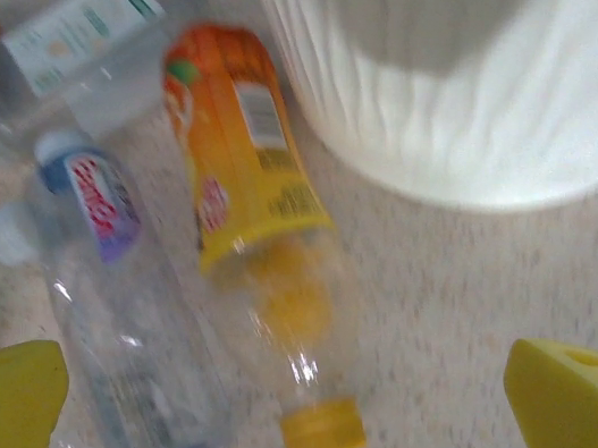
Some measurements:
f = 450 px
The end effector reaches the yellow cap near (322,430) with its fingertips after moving 1.4 centimetres right, 7.0 centimetres down and 3.5 centimetres forward.
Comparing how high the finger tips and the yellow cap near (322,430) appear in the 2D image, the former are higher.
